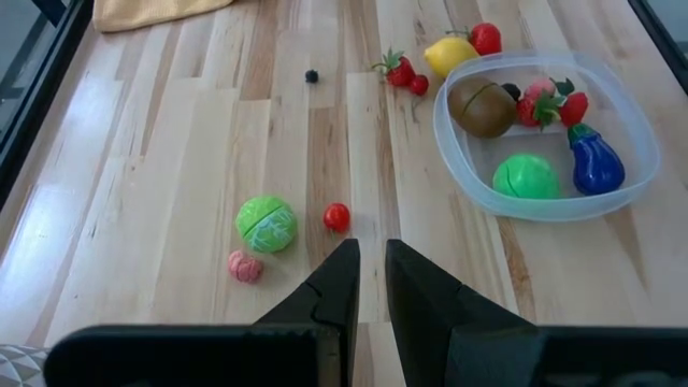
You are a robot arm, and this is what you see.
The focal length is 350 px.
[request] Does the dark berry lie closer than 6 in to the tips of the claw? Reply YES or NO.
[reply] NO.
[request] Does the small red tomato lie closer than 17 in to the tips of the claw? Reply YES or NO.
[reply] YES.
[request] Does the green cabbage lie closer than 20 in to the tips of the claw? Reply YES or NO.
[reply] YES.
